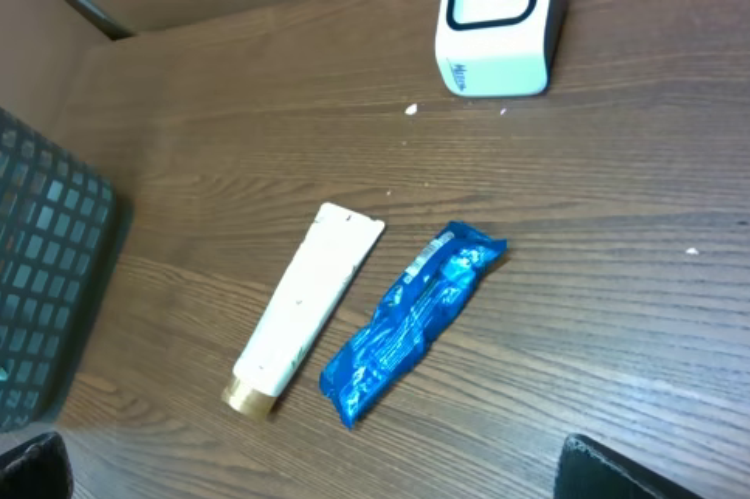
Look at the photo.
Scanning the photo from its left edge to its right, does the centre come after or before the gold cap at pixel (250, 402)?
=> after
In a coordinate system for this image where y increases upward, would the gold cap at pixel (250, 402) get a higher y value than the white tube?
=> no
